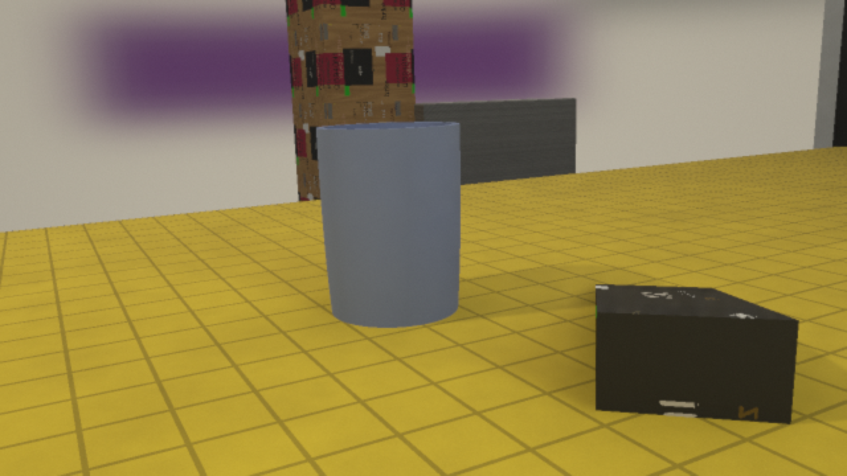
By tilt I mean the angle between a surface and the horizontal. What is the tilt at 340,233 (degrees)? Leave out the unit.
88
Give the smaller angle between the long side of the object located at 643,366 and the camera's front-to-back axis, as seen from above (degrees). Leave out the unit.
14
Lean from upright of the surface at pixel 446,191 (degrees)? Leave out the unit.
1
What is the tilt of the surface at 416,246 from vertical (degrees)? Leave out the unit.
2
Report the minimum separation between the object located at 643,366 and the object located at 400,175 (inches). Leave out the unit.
2.6
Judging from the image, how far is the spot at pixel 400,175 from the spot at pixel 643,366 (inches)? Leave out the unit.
5.3
